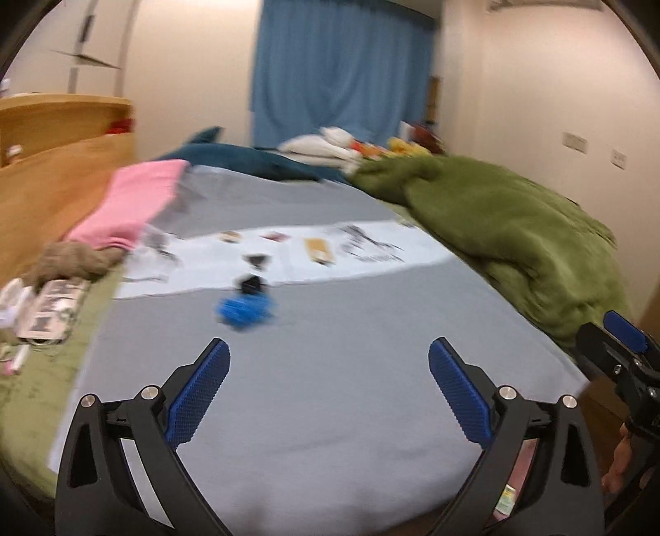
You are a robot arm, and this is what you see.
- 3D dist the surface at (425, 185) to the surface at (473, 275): 0.529 m
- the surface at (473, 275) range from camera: 0.598 m
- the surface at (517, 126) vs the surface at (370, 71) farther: the surface at (370, 71)
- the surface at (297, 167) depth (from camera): 1.278 m
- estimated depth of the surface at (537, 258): 0.413 m
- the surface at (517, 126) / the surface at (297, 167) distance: 1.566 m
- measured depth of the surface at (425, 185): 0.976 m
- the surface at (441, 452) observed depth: 0.236 m
